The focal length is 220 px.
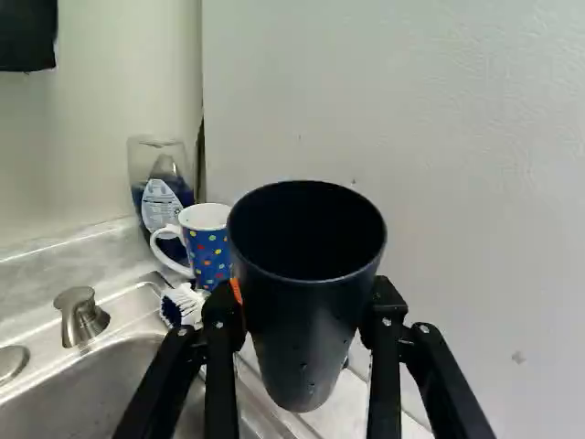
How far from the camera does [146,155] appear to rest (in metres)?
0.322

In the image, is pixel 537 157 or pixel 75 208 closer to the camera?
pixel 537 157

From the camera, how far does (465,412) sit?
0.080m

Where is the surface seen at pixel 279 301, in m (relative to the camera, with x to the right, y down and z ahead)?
(-0.008, 0.028, 0.084)

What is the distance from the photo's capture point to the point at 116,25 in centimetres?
27.0

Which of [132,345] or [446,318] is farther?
[132,345]

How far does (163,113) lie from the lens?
1.181 feet

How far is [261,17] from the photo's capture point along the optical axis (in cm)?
24.6

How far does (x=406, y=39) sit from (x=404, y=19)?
0.015 m

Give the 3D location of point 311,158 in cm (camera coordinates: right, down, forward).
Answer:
(1.2, -8.3, 25.9)

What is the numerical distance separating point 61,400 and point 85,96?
391 millimetres

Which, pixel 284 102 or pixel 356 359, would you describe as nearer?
pixel 284 102

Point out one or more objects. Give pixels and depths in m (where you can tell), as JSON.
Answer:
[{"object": "dark cup", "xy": [305, 315]}, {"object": "spotted mug", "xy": [206, 246], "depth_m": 0.328}, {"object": "soap bottle", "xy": [164, 194], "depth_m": 0.338}, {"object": "brush", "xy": [185, 305], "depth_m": 0.305}]

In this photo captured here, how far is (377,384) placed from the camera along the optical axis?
3.64 inches

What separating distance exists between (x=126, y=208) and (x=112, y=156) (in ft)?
0.298

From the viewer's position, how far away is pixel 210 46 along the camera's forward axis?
0.307m

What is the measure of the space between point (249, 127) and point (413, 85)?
211 mm

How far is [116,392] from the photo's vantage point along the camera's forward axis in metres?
0.307
